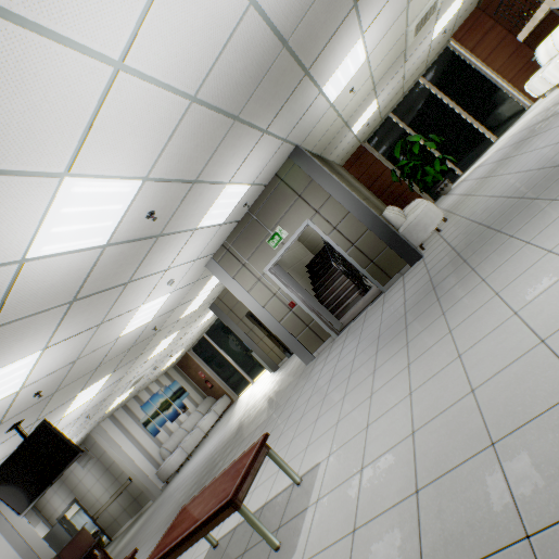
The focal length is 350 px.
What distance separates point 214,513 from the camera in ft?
9.12

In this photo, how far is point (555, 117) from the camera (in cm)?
639

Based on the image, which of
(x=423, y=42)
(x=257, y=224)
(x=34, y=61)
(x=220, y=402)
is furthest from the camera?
(x=220, y=402)

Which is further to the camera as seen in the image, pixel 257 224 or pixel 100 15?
pixel 257 224

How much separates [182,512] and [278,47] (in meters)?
5.17

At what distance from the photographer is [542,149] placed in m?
5.40

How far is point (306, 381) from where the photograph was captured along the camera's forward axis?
21.8 ft

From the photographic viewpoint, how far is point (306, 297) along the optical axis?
7.95 meters

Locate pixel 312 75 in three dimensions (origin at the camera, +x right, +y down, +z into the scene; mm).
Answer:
(484, -3033, 5034)

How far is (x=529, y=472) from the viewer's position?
149cm

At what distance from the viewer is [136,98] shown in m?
2.81

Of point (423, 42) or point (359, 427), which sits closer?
point (359, 427)

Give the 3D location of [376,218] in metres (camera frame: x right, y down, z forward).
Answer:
(1.88, -1.19, 6.70)

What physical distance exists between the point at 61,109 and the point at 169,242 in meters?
3.25

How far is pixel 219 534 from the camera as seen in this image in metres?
4.09

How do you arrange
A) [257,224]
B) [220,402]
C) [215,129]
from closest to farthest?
[215,129] → [257,224] → [220,402]

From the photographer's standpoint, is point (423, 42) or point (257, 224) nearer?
point (257, 224)

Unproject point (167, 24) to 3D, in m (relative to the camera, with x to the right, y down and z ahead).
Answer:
(-0.83, -1.90, 2.51)

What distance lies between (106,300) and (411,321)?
4388 millimetres

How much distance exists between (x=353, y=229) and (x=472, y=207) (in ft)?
7.10

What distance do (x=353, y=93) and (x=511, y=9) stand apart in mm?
7519

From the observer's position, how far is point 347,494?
2.51 meters

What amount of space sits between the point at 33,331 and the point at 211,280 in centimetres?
559
